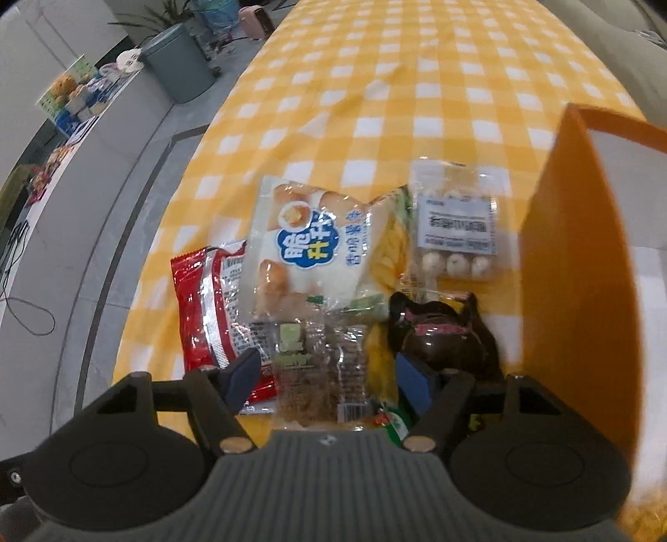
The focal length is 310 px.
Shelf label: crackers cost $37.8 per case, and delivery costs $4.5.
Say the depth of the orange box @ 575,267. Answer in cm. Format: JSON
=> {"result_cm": 10.1}
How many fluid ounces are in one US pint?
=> 16 fluid ounces
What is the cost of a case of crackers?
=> $37.8 per case
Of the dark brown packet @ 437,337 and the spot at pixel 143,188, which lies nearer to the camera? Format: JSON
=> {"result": "dark brown packet @ 437,337"}
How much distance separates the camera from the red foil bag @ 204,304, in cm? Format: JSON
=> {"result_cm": 19.4}
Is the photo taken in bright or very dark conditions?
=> Bright conditions
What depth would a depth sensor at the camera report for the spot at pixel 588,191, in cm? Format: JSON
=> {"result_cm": 8.6}
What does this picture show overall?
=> A black gripper reaches toward a group of packaged snacks on a yellow and white checked cloth, with an orange-sided box to the right.
